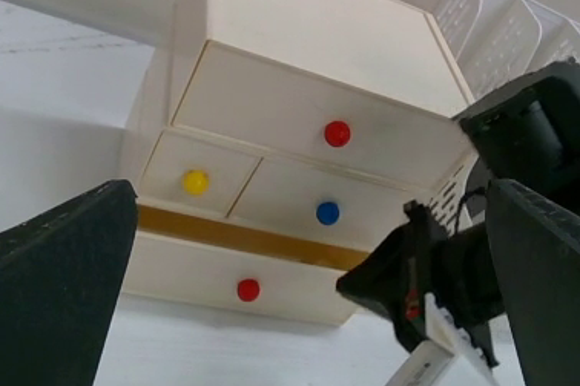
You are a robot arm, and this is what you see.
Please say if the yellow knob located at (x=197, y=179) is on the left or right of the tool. Confirmed: left.
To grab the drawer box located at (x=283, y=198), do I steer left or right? The answer is left.
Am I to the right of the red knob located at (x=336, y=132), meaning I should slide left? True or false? False.
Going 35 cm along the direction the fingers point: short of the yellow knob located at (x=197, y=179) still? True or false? False.
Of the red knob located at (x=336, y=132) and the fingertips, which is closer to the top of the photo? The red knob located at (x=336, y=132) is nearer the top of the photo than the fingertips.
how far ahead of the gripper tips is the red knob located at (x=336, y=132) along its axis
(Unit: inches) Around 7.3 in to go.
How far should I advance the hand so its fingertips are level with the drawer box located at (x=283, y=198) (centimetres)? 17.4 cm or so.
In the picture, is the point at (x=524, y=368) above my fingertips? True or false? False.
